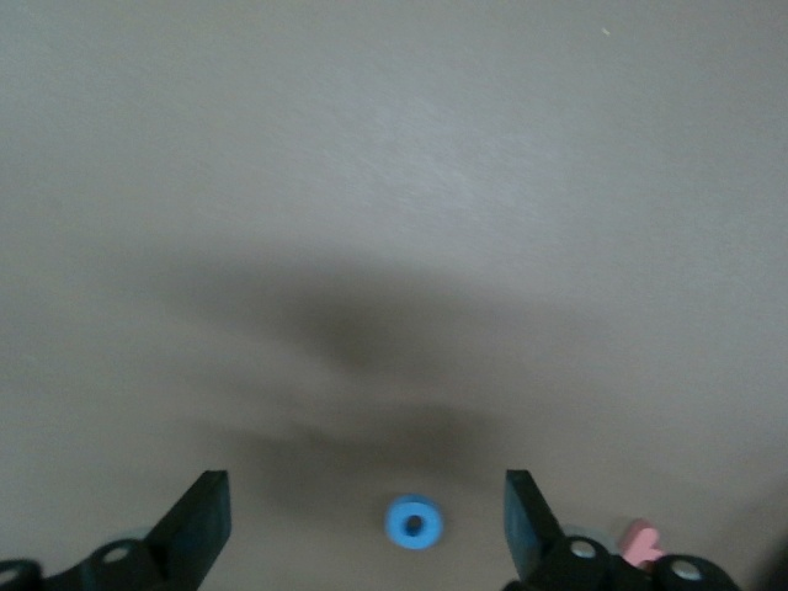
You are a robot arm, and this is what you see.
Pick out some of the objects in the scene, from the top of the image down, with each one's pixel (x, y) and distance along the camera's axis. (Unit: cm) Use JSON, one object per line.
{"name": "blue ring", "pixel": [403, 509], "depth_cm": 22.6}
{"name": "pink plastic piece", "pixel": [639, 547], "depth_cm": 22.6}

